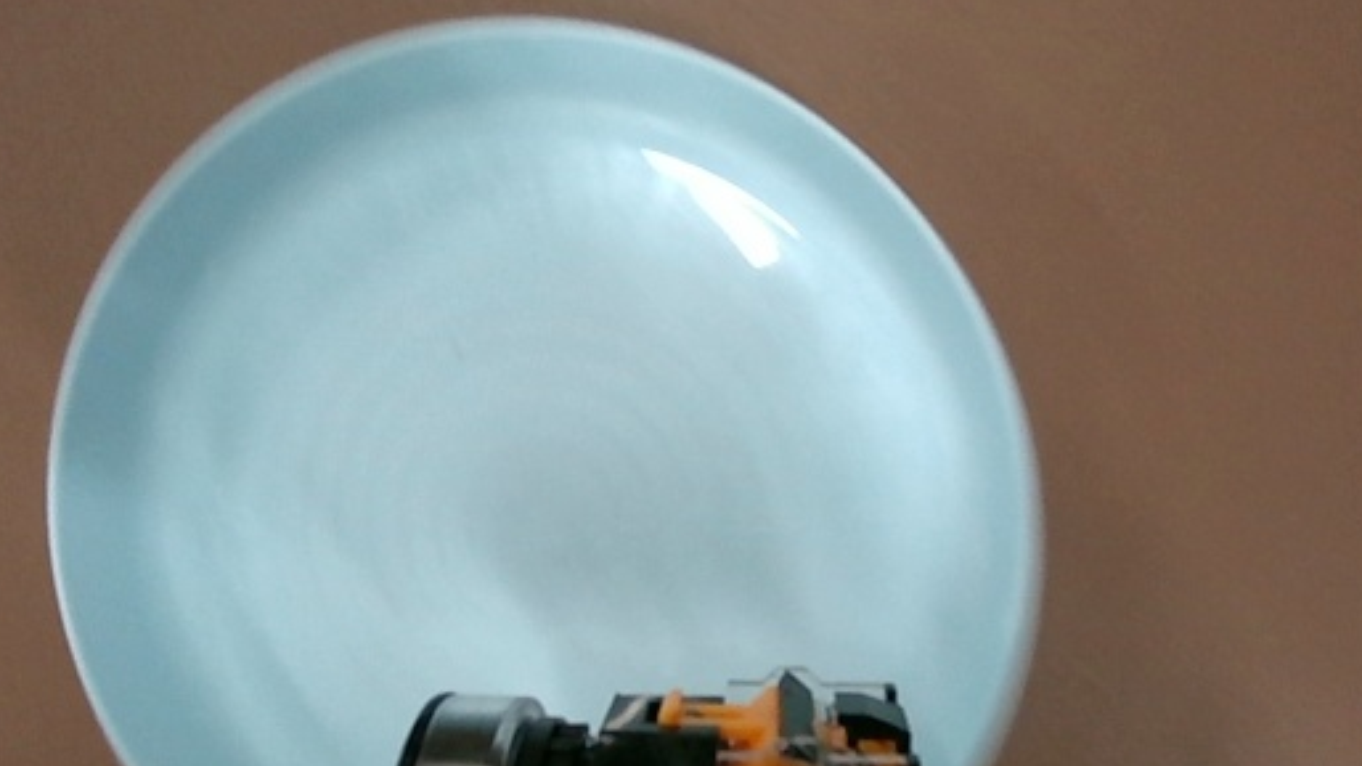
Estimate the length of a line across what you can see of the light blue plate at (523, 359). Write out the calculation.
True size ≈ 17.9 cm
Edge pixels: (50, 490), (1008, 373)
Size in the image = sqrt((1008 - 50)^2 + (490 - 373)^2) = 965 px
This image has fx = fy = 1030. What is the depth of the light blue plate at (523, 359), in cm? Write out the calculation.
Distance from the camera = focal length * true size / size in the image = 1030 * 17.9 / 965 = 19.1 cm
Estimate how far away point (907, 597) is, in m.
0.20
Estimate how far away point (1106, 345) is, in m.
0.20
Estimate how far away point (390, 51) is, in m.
0.18
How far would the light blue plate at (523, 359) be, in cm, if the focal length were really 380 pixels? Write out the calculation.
Distance from the camera = focal length * true size / size in the image = 380 * 17.9 / 965 = 7.0 cm
